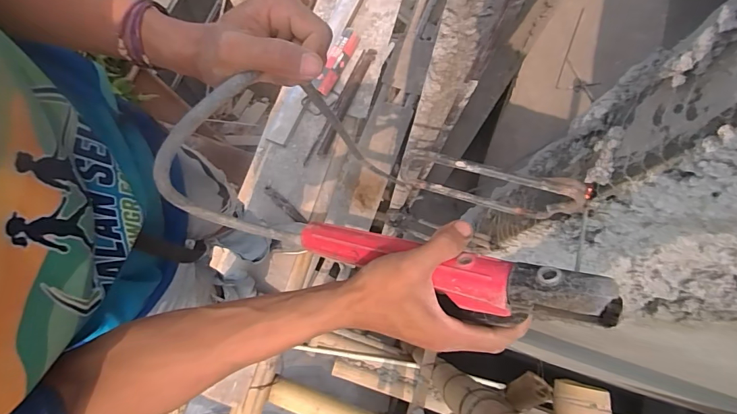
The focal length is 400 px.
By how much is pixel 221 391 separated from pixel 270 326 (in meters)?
1.105

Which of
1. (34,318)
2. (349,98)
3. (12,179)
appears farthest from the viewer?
(349,98)

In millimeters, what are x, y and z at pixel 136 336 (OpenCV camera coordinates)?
(-190, 106, 331)

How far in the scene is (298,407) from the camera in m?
1.336

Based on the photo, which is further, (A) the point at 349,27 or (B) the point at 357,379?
(B) the point at 357,379

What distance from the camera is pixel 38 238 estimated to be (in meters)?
0.269

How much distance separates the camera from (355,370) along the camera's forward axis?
234.9 centimetres

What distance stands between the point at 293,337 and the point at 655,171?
10.95 inches

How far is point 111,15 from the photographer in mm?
299

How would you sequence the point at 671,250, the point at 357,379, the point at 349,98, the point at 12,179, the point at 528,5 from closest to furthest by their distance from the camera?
the point at 12,179
the point at 671,250
the point at 528,5
the point at 349,98
the point at 357,379

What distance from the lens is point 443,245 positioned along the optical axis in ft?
0.972

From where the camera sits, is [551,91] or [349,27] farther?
[551,91]

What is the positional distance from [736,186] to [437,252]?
179mm

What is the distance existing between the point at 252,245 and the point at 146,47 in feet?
2.871

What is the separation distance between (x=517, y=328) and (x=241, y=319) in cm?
21.8

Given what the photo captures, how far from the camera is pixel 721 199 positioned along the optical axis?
0.813 ft

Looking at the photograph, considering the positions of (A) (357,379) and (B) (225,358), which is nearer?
(B) (225,358)

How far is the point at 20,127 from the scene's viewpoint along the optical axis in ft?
0.794

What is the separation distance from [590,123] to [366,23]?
1.508m

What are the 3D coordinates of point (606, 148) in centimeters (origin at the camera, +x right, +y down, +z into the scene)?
(17.6, -4.4, 29.8)

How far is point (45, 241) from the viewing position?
0.275 m

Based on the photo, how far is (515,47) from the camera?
103.7 centimetres

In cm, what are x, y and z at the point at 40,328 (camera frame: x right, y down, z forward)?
(-22.0, 8.1, 27.1)
